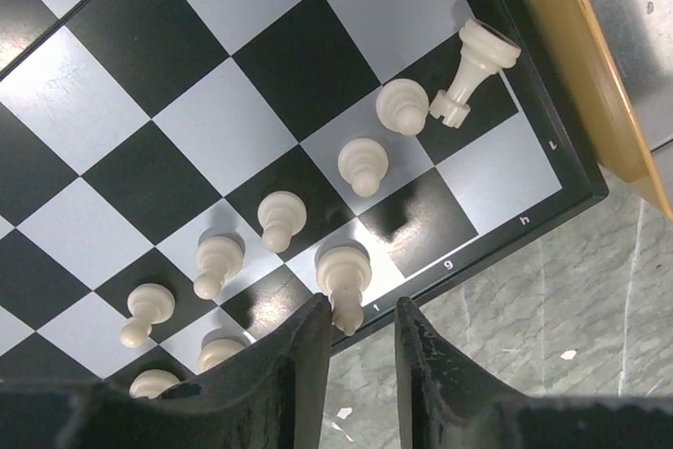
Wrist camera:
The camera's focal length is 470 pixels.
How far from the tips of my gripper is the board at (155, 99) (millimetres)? 87 millimetres in a straight line.
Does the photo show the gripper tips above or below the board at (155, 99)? In the photo, the gripper tips are below the board at (155, 99).
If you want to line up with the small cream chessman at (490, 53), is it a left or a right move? Right, as far as I can tell.
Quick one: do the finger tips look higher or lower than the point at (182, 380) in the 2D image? In the 2D image, the finger tips appear higher than the point at (182, 380).
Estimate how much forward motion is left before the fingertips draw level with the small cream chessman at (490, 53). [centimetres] 3.9 centimetres from the fingertips.
